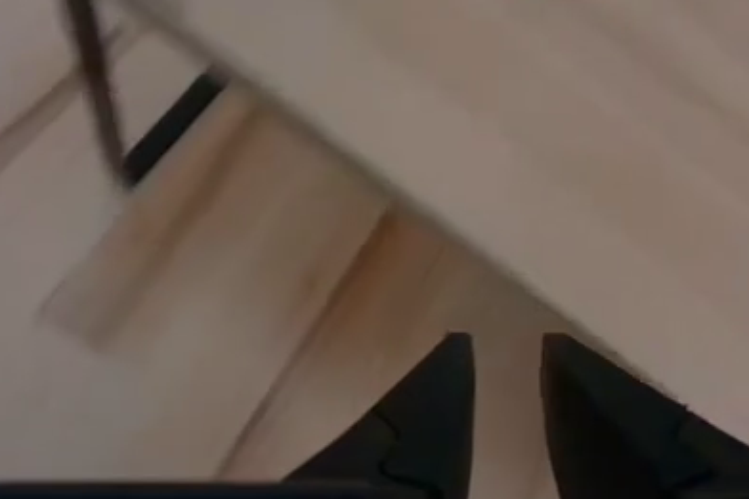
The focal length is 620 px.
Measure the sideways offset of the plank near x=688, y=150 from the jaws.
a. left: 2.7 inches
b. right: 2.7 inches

b. right: 2.7 inches

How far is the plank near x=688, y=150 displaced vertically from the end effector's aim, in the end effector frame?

Up: 0.8 inches.

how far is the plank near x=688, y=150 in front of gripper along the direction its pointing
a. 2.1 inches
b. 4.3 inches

b. 4.3 inches

